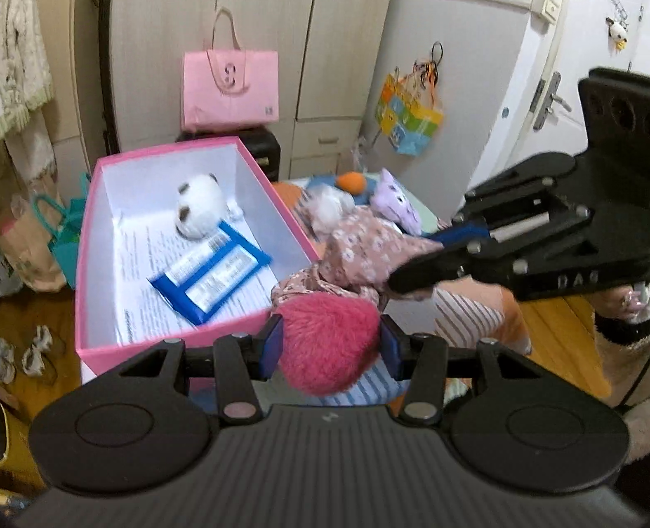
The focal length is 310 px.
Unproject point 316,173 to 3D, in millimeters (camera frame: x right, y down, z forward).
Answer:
(-39, -430, 1427)

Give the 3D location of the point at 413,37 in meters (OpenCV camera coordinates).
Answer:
(0.342, -0.867, 0.911)

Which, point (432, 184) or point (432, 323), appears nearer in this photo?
point (432, 323)

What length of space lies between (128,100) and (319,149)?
2.788 ft

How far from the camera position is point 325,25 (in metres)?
0.897

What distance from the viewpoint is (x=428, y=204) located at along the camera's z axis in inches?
43.41

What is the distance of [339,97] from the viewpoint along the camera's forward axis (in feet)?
3.835

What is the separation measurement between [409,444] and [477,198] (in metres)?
0.165

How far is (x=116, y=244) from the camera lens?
1.159 ft

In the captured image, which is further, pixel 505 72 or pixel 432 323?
pixel 505 72

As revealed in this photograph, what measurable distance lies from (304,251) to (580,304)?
6.305 feet

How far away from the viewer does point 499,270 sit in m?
0.121

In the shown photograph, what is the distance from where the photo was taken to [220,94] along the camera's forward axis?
82.0cm

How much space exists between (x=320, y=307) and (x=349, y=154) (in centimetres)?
132.0

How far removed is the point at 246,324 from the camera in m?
0.207

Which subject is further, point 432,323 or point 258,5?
point 258,5

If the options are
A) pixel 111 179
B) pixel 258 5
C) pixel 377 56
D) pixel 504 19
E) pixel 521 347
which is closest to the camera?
pixel 111 179

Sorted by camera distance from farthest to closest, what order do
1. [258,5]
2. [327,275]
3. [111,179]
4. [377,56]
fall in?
[377,56]
[258,5]
[111,179]
[327,275]

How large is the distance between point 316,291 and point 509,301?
0.389 m

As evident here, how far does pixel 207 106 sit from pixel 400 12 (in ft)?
2.876

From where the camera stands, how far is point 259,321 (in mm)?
212

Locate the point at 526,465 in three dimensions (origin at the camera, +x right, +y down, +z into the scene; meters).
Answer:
(0.036, 0.037, 0.037)

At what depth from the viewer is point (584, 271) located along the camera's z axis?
0.093 m
